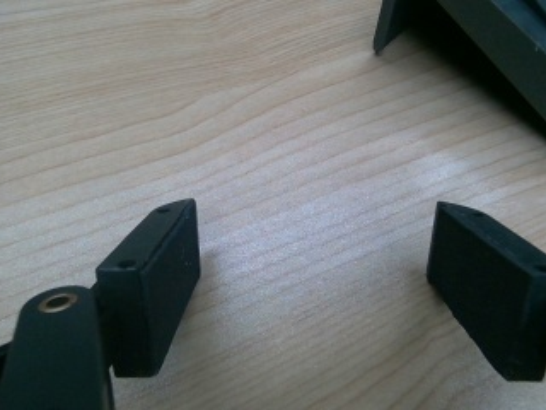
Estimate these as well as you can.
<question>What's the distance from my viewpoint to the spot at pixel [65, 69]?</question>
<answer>15.1 cm</answer>
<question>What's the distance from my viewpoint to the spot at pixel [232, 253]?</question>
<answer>11.4 cm</answer>
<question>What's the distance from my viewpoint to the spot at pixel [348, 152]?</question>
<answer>13.2 cm</answer>
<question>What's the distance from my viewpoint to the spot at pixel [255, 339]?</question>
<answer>10.2 cm</answer>
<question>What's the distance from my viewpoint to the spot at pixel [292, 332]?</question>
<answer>10.3 cm</answer>
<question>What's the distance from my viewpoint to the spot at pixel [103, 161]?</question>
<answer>13.0 cm</answer>
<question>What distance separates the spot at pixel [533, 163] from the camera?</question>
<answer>13.0 cm</answer>
